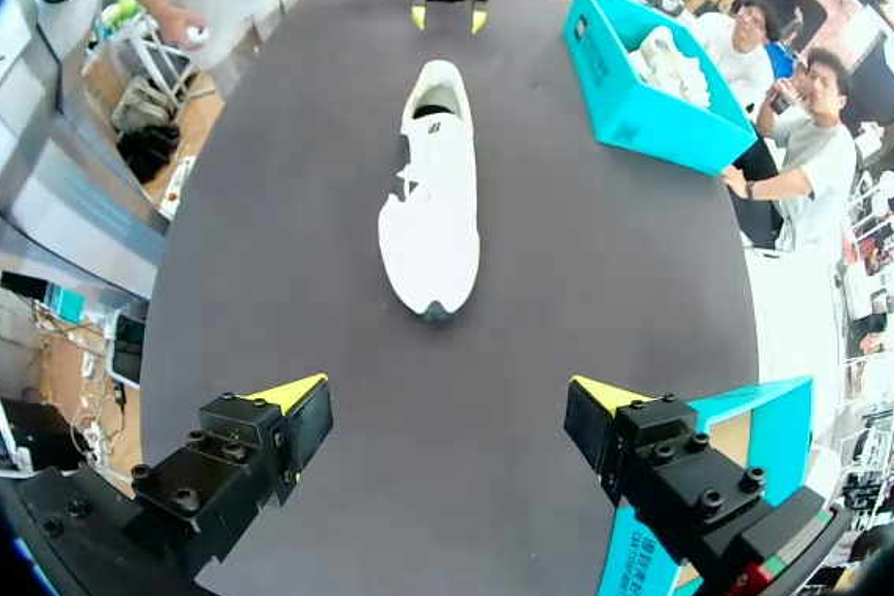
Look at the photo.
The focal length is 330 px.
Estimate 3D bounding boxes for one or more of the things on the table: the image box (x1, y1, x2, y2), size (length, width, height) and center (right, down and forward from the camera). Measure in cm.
white shoe: [378, 60, 480, 320], [28.2, 9.8, 10.1], [-2.1, -12.1, 34.4] cm

